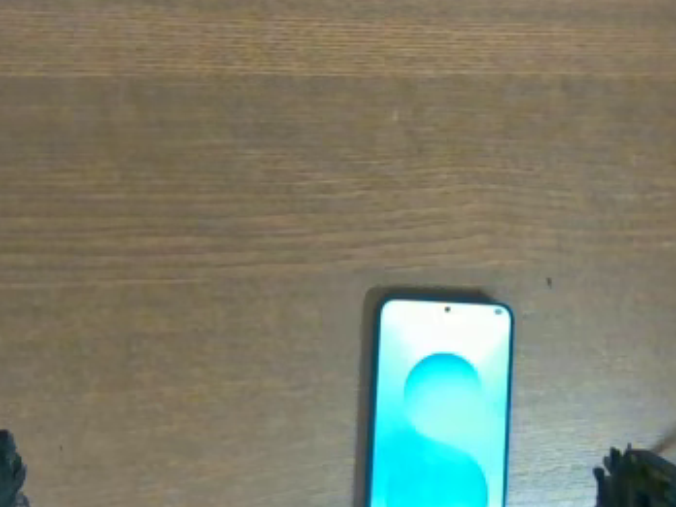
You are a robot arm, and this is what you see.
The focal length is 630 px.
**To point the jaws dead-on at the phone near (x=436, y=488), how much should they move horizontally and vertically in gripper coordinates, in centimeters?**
Shift 5.9 cm to the right and 18.0 cm down.

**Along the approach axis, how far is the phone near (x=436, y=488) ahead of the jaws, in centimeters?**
The phone near (x=436, y=488) is 17.0 cm ahead.

